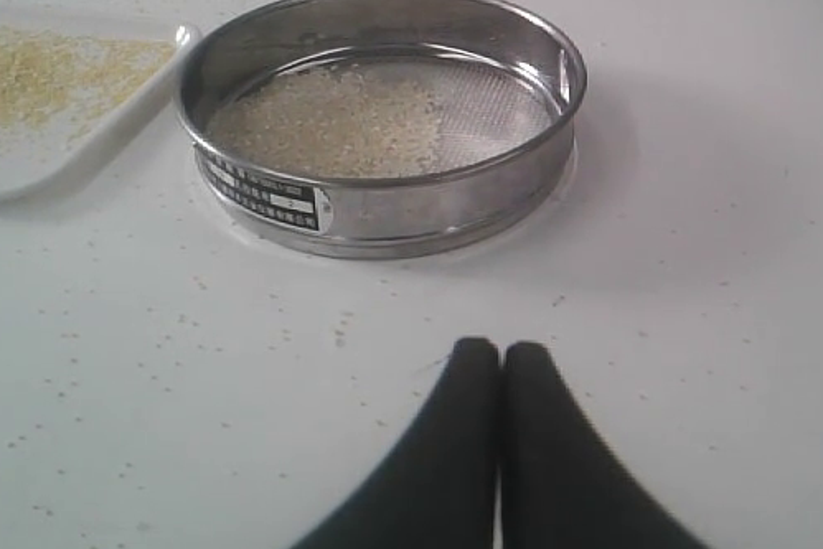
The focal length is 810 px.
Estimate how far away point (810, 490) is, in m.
0.28
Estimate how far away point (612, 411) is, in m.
0.30
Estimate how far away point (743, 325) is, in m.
0.34
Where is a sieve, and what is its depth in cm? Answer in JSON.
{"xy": [434, 98], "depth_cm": 47.2}
